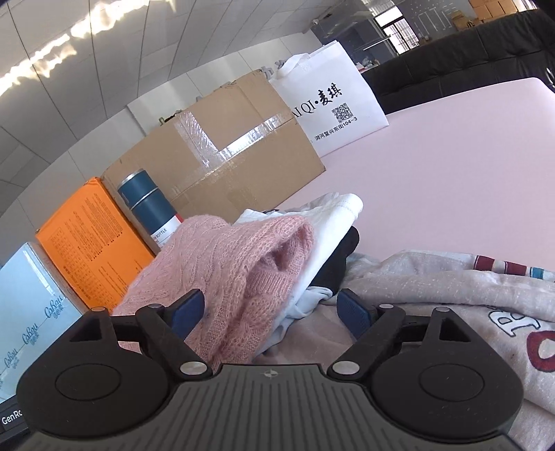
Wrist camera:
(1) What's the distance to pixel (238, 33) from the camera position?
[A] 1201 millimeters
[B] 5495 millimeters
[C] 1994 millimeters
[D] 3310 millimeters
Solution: [D]
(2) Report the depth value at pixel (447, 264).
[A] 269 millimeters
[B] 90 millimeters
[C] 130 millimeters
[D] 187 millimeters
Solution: [C]
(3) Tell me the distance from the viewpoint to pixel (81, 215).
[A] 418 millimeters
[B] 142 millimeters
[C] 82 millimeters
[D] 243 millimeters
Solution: [A]
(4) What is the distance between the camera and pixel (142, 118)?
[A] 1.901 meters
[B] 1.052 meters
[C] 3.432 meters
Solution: [C]
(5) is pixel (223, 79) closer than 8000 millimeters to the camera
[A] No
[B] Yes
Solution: [B]
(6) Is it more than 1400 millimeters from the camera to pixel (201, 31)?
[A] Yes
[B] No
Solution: [A]
